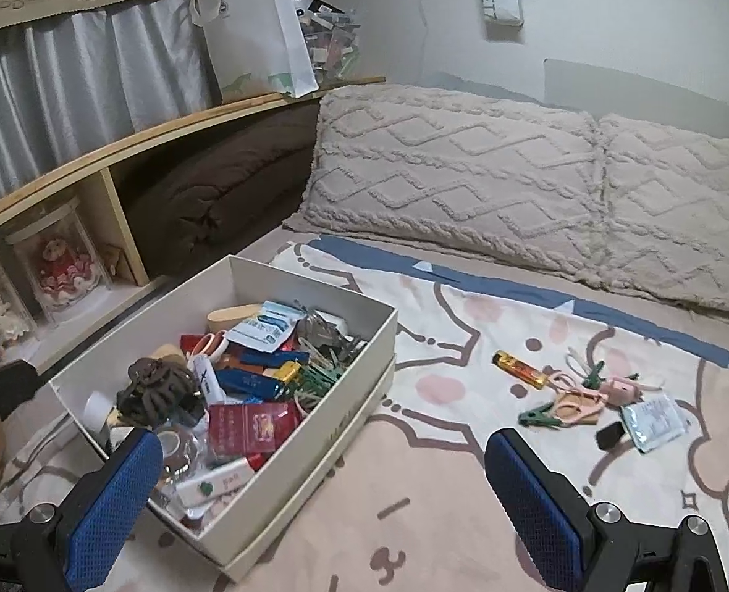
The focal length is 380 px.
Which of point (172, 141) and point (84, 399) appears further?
point (172, 141)

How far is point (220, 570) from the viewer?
23.5cm

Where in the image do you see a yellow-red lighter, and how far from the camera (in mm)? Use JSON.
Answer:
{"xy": [521, 370], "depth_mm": 454}

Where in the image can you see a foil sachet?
(653, 422)

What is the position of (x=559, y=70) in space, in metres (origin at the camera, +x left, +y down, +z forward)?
(-0.614, -0.698, 0.912)

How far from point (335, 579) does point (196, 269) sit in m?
0.599

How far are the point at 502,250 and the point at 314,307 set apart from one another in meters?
0.413

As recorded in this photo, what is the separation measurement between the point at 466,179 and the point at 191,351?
0.598 m

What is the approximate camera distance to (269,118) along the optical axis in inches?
32.56

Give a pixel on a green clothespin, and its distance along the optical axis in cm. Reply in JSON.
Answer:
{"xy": [539, 416], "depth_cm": 38.5}

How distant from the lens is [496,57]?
3.264 ft

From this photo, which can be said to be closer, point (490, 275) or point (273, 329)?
point (273, 329)

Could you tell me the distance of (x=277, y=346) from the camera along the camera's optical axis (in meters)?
0.430

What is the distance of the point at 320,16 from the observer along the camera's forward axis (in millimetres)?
832

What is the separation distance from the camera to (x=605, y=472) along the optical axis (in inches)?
12.53

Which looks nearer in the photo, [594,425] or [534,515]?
[534,515]

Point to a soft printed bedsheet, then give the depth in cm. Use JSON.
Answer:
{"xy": [434, 589], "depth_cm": 24.9}

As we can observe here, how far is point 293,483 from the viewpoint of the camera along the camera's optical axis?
0.977ft

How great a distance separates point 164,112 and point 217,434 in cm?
94.4

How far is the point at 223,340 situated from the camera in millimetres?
426

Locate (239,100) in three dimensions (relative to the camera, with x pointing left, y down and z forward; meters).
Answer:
(0.317, -0.528, 0.880)
